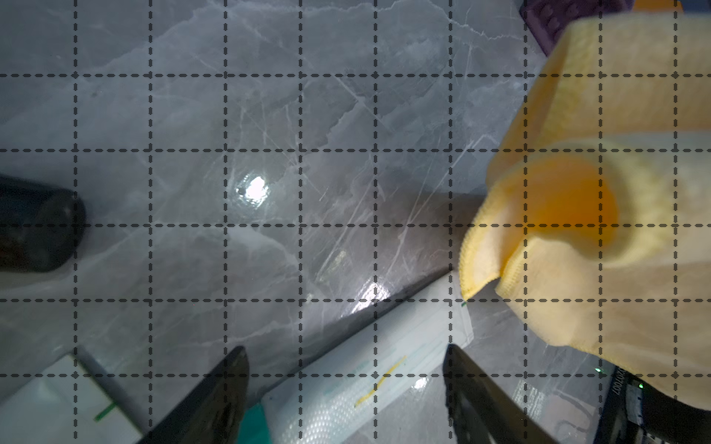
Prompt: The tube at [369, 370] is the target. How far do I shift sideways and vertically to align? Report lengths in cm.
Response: right 1.1; down 3.4

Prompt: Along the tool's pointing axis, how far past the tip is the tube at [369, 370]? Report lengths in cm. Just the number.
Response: 1.8

